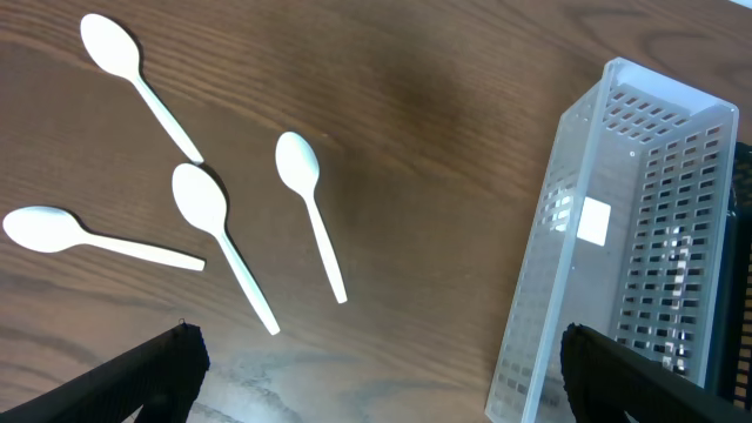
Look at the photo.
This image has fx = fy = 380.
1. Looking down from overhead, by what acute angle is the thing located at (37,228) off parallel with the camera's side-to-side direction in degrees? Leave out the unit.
8
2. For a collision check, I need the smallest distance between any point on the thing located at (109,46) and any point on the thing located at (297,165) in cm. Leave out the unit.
6.6
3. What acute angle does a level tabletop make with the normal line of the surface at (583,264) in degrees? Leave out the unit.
90
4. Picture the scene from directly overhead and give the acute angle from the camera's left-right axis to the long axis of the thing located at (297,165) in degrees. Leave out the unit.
67
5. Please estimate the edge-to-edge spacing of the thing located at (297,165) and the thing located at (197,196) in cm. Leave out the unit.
5.2
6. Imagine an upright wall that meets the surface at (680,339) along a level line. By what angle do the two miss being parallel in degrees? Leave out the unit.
4
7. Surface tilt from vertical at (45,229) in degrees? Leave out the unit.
88
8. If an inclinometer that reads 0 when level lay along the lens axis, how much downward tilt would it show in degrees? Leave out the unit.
77
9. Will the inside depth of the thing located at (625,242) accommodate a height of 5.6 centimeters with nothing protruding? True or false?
true
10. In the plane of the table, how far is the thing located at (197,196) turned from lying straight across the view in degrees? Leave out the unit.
52
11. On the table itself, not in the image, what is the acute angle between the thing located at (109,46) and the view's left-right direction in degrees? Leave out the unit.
45
